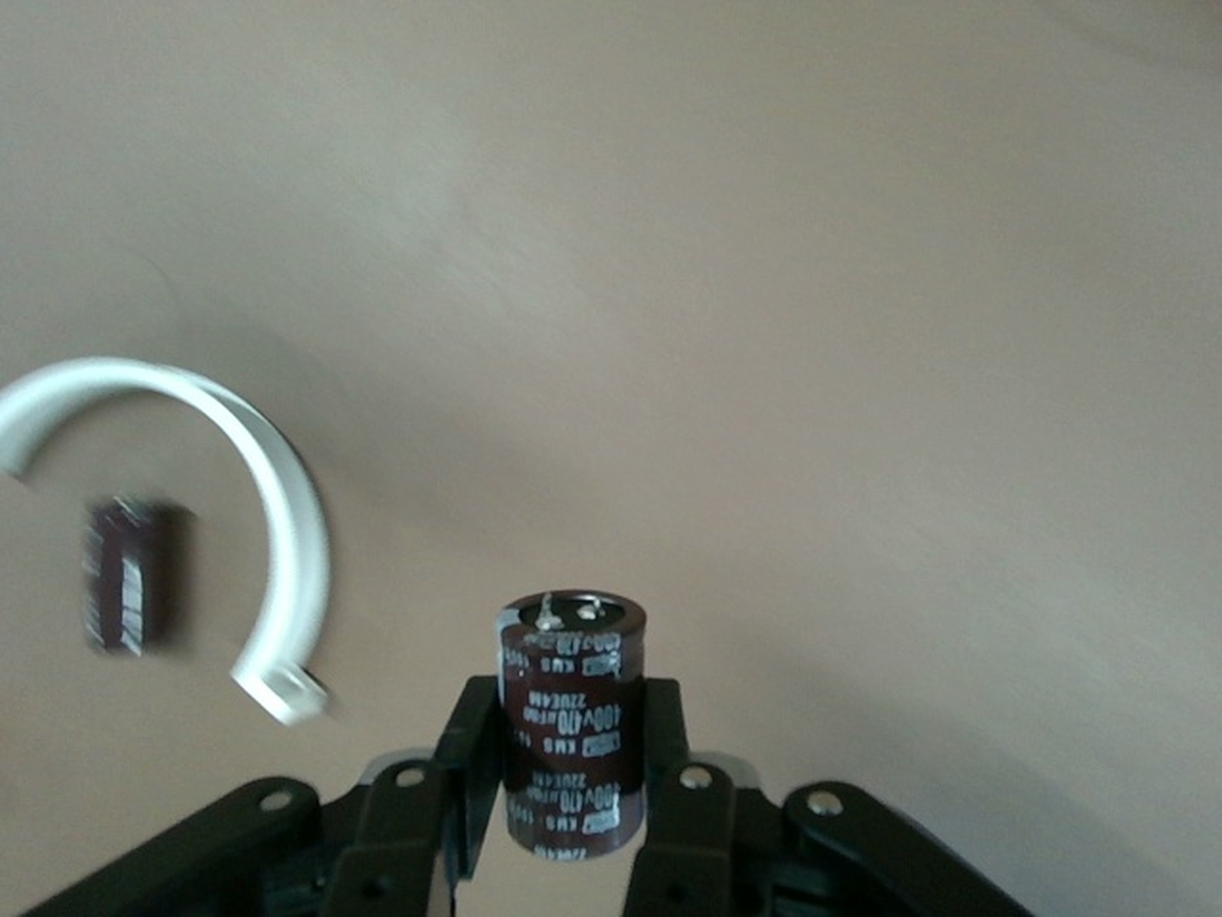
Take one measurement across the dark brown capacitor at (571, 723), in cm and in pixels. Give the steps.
True size ≈ 5.1 cm
Edges: (571, 591), (571, 858)
Apparent size = 858 − 591 = 267 px
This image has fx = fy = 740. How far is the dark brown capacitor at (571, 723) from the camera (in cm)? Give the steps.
Distance = focal length × true size ÷ apparent size = 740 × 5.1 ÷ 267 = 14.1 cm
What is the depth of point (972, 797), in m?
0.293
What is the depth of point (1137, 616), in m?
0.283
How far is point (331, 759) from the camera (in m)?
0.322
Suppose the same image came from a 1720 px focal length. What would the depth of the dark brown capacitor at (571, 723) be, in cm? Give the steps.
Distance = focal length × true size ÷ apparent size = 1720 × 5.1 ÷ 267 = 32.9 cm
